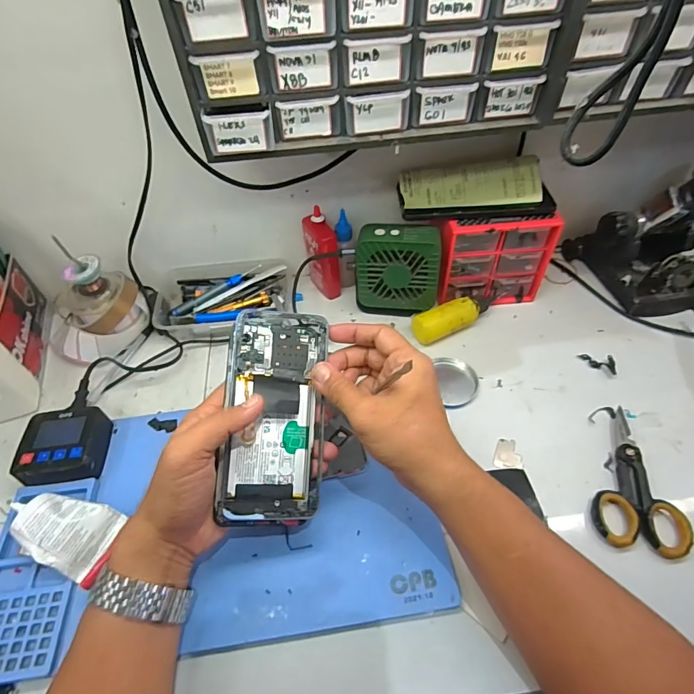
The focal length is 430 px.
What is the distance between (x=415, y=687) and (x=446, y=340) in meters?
0.344

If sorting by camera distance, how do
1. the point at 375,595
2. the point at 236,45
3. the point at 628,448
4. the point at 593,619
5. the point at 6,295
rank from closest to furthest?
the point at 593,619
the point at 236,45
the point at 375,595
the point at 628,448
the point at 6,295

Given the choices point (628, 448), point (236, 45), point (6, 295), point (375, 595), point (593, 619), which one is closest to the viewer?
point (593, 619)

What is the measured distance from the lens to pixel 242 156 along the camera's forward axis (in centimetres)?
35.8

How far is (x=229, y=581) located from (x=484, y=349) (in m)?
0.359

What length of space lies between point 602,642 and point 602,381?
0.945 feet

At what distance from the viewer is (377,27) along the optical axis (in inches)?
12.21

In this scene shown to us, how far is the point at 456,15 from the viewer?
31.1 centimetres

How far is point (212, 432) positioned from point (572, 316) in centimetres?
46.1

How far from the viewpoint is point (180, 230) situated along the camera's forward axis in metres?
0.543

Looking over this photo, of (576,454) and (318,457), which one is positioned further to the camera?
(576,454)

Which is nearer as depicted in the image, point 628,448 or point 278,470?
point 278,470

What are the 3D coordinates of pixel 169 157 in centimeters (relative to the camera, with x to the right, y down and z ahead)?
(-19.4, -20.6, 47.2)

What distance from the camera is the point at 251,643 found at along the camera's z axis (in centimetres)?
33.1

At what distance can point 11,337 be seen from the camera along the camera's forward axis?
466mm

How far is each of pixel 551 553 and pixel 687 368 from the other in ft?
1.100

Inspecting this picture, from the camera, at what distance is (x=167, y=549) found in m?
0.299

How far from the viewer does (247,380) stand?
35.1 cm

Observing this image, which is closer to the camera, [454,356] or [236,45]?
[236,45]

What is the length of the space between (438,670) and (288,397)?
0.234 m

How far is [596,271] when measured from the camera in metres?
0.579

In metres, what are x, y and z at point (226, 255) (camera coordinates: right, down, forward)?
(-0.160, -0.122, 0.577)

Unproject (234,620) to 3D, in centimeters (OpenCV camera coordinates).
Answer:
(-8.8, 21.4, 33.9)
